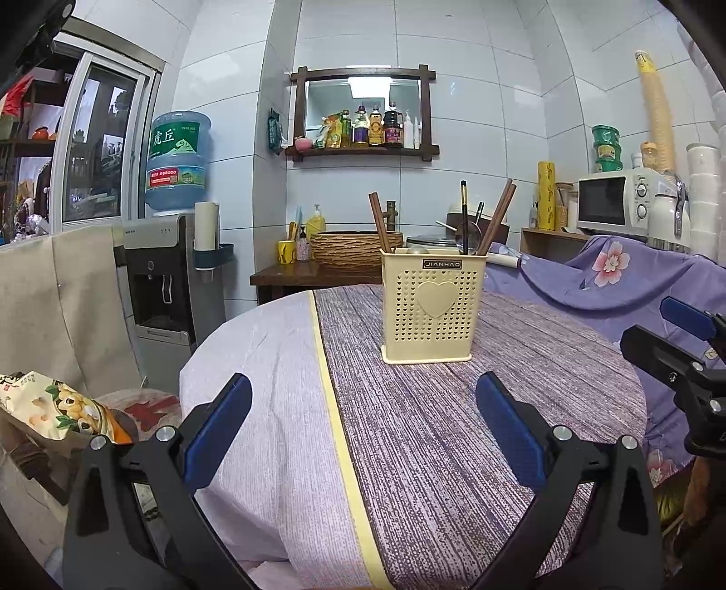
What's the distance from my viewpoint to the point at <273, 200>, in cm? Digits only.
120.0

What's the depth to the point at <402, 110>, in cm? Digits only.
123.3

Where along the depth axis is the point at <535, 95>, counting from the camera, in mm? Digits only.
1119

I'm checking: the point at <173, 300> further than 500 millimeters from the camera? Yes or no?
yes

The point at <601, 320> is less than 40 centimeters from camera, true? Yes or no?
no

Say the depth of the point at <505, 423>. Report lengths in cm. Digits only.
8.1

